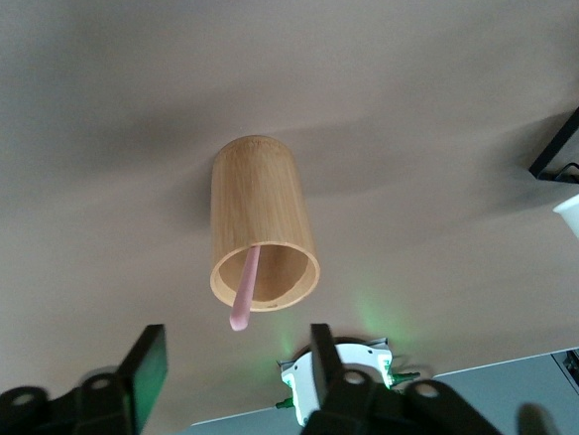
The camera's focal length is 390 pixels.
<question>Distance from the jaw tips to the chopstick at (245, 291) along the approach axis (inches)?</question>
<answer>Approx. 1.0 inches</answer>
